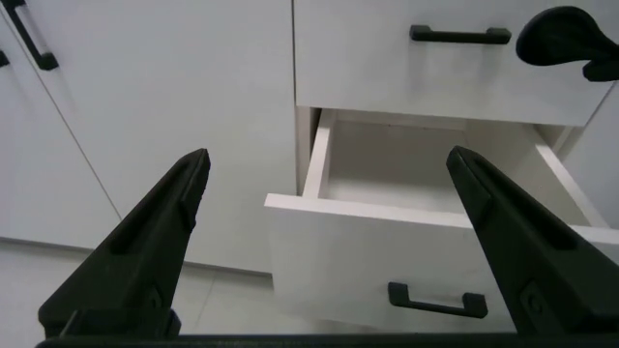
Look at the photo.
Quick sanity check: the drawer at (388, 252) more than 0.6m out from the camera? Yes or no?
No
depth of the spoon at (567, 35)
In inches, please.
8.5in, roughly.
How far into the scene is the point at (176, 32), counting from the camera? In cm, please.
Estimated at 39.6cm.
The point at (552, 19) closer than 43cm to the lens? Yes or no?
Yes
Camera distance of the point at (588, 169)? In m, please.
That's 0.449m.
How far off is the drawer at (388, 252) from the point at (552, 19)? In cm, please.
It comes to 22.9cm.
